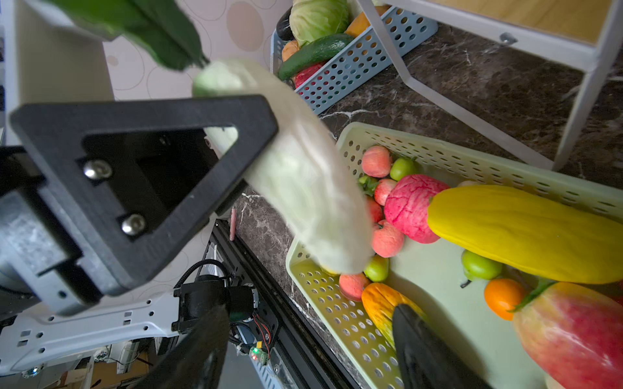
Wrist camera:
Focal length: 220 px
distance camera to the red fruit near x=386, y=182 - 27.6 centimetres
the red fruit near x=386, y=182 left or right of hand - Right
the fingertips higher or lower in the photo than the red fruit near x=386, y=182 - Lower
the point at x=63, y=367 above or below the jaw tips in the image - Below
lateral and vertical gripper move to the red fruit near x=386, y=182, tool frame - Right: 9.8 centimetres and down: 2.6 centimetres
